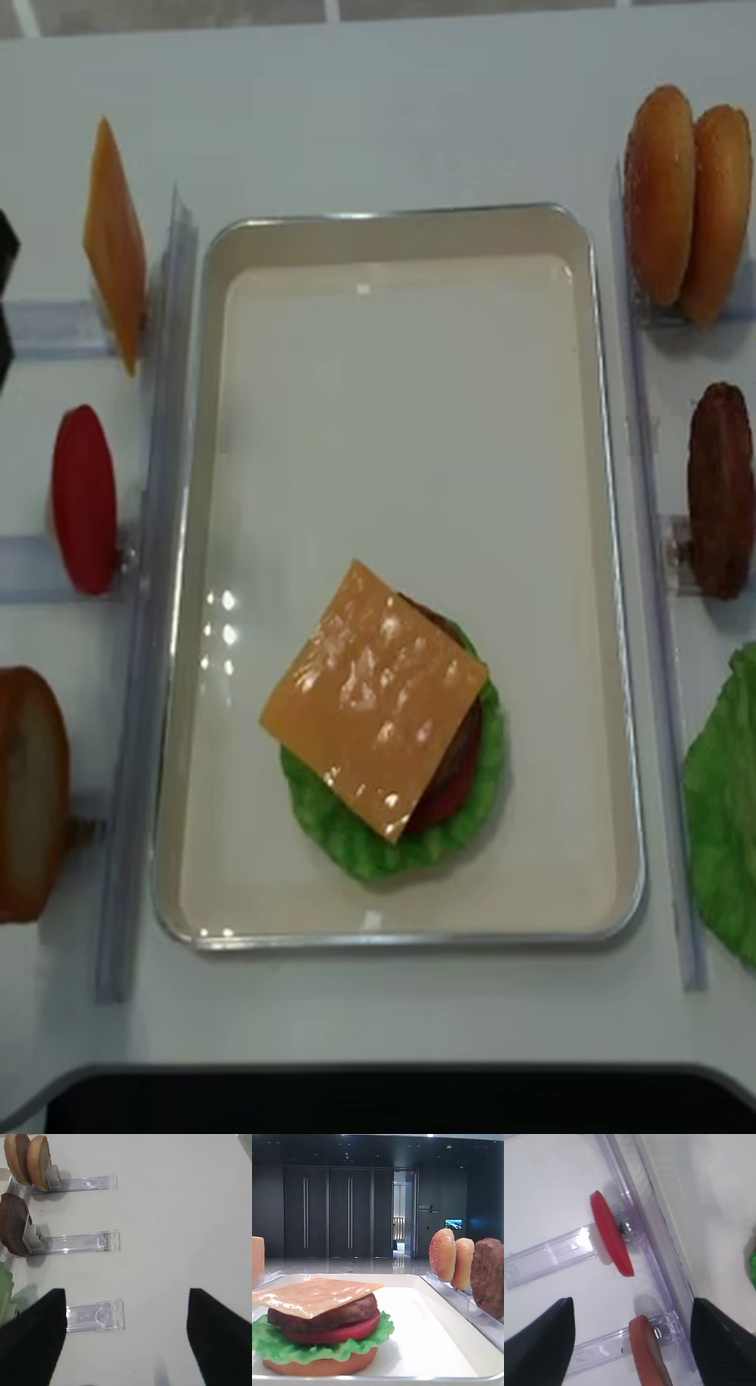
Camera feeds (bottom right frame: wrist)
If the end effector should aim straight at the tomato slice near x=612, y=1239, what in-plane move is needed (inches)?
0.6 inches to the left, 0.3 inches up
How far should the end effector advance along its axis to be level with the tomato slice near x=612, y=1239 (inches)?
3.1 inches
